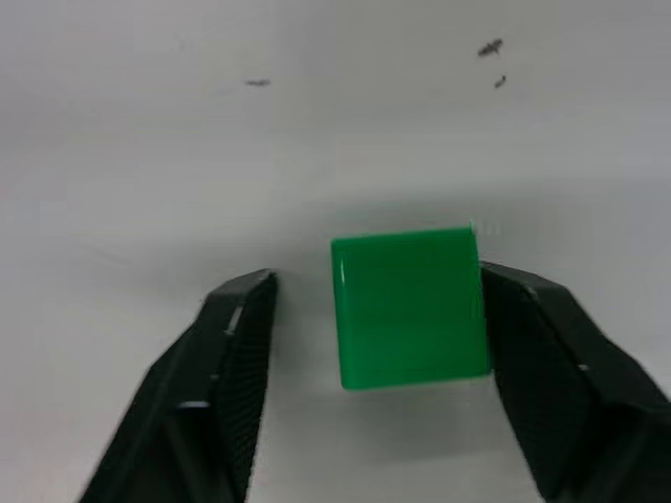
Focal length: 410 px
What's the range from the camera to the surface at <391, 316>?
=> 8.2 centimetres.
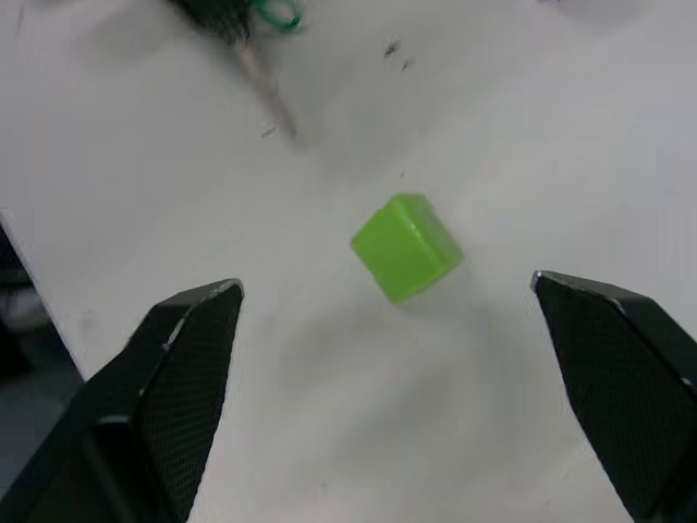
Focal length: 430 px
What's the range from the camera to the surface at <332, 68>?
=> 17.2 centimetres.
